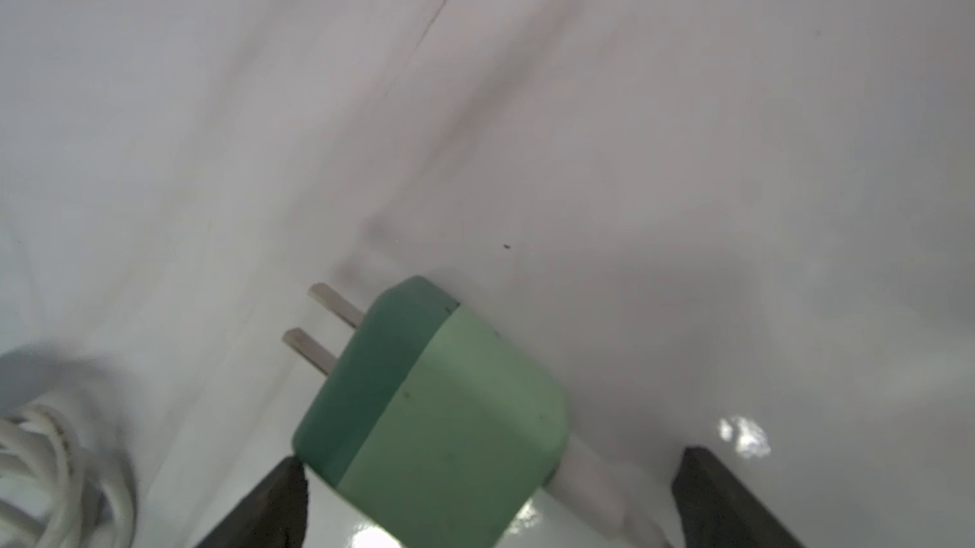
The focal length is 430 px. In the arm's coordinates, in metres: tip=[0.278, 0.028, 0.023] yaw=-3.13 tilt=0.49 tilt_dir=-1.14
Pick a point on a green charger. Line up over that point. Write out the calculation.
Green charger: pixel (431, 426)
Going straight down, the gripper lands at: (481, 487)
Gap right in the image: about -0.006 m
Gap up in the image: about 0.019 m
Image right, in the arm's axes = (cos(yaw), sin(yaw)) = (cos(-3.13), sin(-3.13)) = (-1.000, -0.012)
Image up, in the arm's axes = (-sin(yaw), cos(yaw)) = (0.012, -1.000)
Move = gap right * image right + gap up * image up = -0.006 * (-1.000, -0.012) + 0.019 * (0.012, -1.000) = (0.006, -0.019) m
Goal = tip + move = (0.278, 0.028) + (0.006, -0.019) = (0.284, 0.009) m
Distance to move = sqrt(0.006^2 + (-0.019)^2) = 0.01992 m
Lined up before the move (within 0.02 m)? 0.01992 < 0.02, so yes
